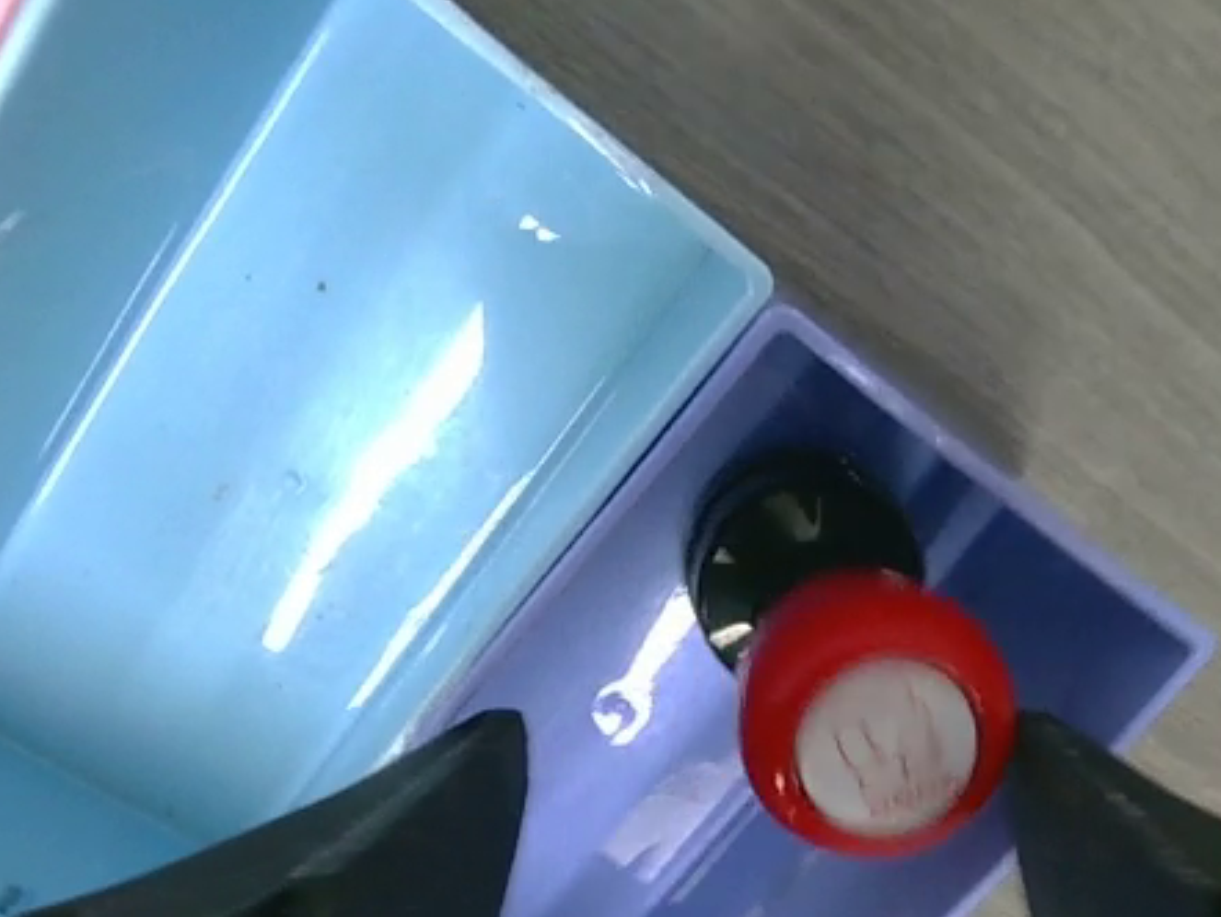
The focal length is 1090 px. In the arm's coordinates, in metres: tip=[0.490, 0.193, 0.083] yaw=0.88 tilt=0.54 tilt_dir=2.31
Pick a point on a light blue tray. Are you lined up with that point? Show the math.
Light blue tray: at (305, 462)
Where the gripper would land: (754, 726)
Gap right in the image ~ -0.075 m
Gap up in the image ~ 0.025 m
Image right, in the arm's axes = (cos(yaw), sin(yaw)) = (cos(0.88), sin(0.88)) = (0.637, 0.771)
Image up, in the arm's axes = (-sin(yaw), cos(yaw)) = (-0.771, 0.637)
Move = gap right * image right + gap up * image up = -0.075 * (0.637, 0.771) + 0.025 * (-0.771, 0.637) = (-0.067, -0.042) m
Target = tip + move = (0.490, 0.193) + (-0.067, -0.042) = (0.423, 0.151) m
Distance to move = sqrt((-0.067)**2 + (-0.042)**2) = 0.079 m
Lined up (within 0.02 m)? 0.079 >= 0.02, so no
